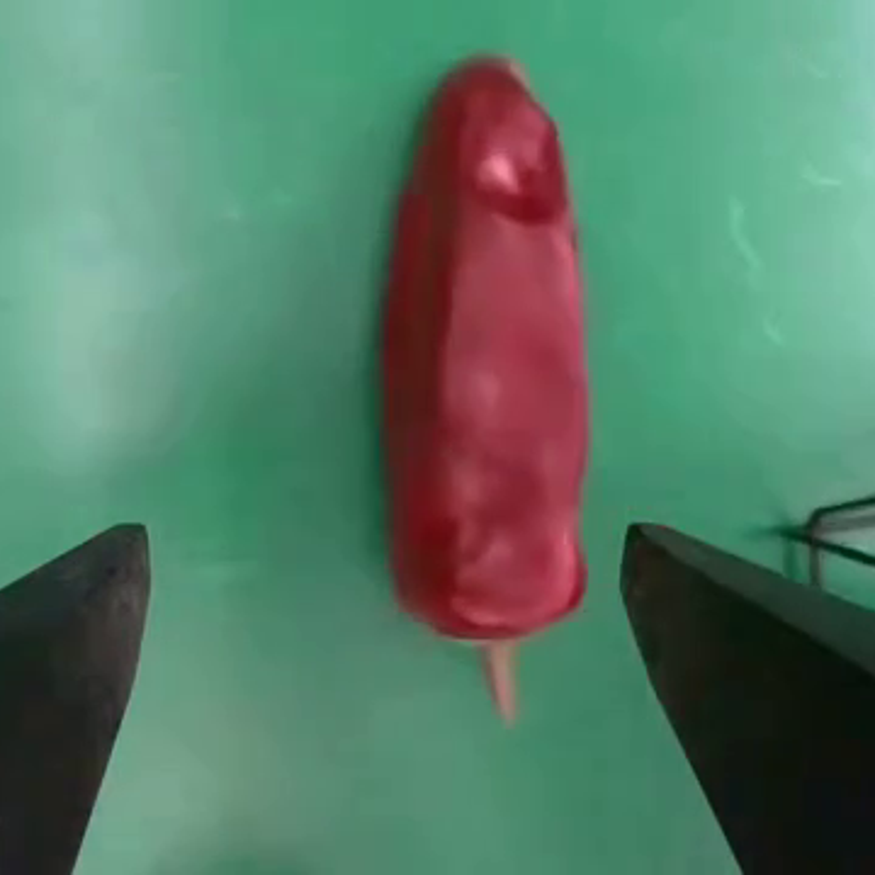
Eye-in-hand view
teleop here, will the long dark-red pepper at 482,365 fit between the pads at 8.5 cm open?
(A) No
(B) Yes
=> B
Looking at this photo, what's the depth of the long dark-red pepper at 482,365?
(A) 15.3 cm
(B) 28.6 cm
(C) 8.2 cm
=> A
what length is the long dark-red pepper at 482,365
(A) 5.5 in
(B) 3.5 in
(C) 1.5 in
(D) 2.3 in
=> A
